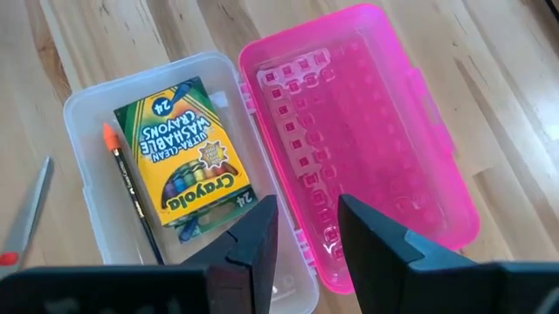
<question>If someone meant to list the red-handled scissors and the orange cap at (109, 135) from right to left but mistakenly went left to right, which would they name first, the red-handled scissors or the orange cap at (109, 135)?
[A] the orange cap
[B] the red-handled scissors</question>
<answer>B</answer>
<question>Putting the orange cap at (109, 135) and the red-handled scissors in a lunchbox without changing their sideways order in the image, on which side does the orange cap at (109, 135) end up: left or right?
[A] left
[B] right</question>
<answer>B</answer>
